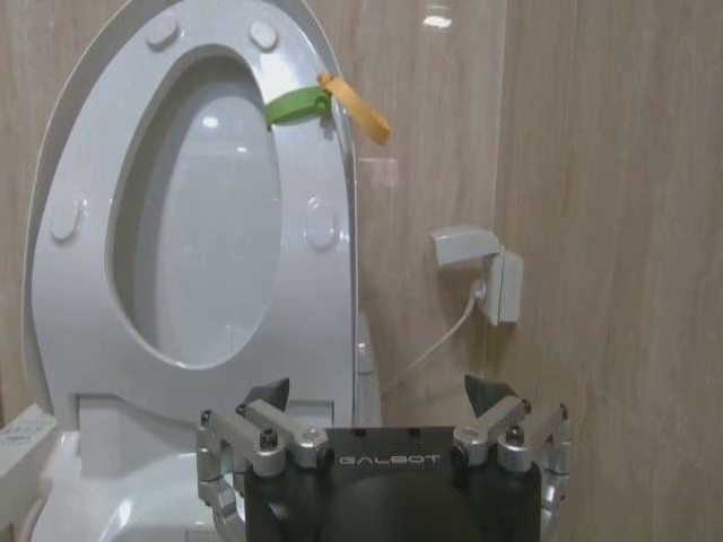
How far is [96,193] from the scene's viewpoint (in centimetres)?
42.6

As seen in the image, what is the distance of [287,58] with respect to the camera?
1.503 feet

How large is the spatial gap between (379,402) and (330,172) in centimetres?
32.6

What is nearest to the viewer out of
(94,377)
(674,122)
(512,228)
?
(674,122)

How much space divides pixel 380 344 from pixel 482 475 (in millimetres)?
682

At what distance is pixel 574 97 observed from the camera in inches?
20.12

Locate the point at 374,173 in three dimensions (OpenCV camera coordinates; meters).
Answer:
(0.020, -0.161, 0.774)

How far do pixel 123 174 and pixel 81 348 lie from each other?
0.525ft

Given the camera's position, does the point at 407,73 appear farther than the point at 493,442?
Yes

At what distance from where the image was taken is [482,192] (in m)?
0.777

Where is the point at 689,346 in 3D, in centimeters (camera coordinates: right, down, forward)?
(29.2, 4.8, 32.8)

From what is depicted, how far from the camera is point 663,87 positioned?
36.3 cm

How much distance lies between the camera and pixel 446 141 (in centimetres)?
77.0

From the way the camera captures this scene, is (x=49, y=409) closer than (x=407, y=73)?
Yes

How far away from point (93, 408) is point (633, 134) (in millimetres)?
673

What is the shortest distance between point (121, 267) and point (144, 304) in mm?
47

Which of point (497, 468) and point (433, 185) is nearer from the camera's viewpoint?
point (497, 468)

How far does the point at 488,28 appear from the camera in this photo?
0.754 meters

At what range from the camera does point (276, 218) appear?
49.2 centimetres

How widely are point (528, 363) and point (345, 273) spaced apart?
0.392 metres

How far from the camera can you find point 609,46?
442 millimetres

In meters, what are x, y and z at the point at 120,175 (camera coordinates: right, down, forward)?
(-0.291, -0.088, 0.433)

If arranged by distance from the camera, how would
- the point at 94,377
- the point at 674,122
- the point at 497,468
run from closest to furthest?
1. the point at 497,468
2. the point at 674,122
3. the point at 94,377
